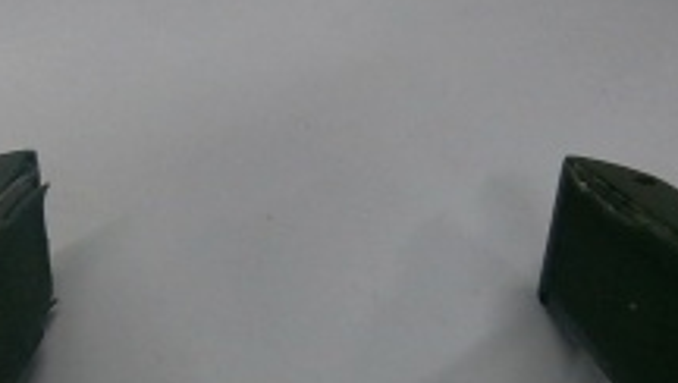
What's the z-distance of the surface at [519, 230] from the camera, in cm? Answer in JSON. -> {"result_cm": 12}
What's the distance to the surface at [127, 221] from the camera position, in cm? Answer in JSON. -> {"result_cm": 11}
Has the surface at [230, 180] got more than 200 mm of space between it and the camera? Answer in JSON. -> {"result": false}
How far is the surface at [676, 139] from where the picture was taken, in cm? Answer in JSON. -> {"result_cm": 13}
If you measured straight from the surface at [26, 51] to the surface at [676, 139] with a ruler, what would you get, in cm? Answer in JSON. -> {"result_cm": 12}
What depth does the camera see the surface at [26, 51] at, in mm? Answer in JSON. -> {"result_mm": 129}
